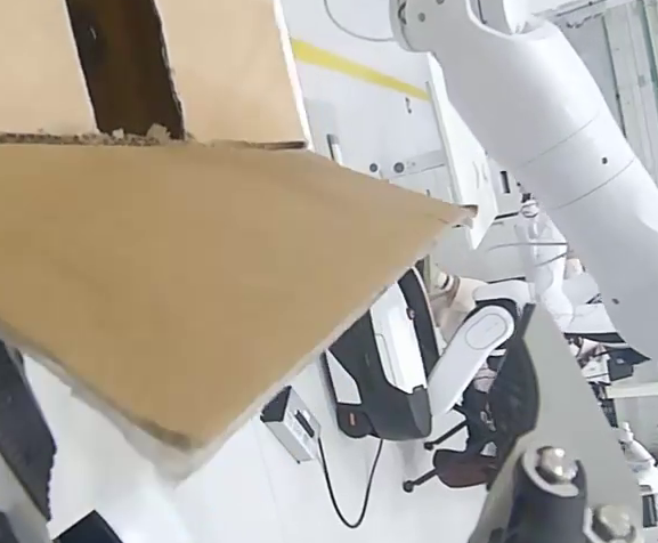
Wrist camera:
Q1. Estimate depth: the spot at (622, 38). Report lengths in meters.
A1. Around 6.825 meters

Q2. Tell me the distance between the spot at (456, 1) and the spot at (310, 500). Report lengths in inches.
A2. Around 75.2 inches

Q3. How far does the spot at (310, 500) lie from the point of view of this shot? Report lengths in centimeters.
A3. Around 201.0 centimeters

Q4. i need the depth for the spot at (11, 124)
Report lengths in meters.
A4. Around 0.161 meters

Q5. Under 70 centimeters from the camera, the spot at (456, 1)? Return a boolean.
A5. True

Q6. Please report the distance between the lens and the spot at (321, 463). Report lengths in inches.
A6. Around 81.8 inches

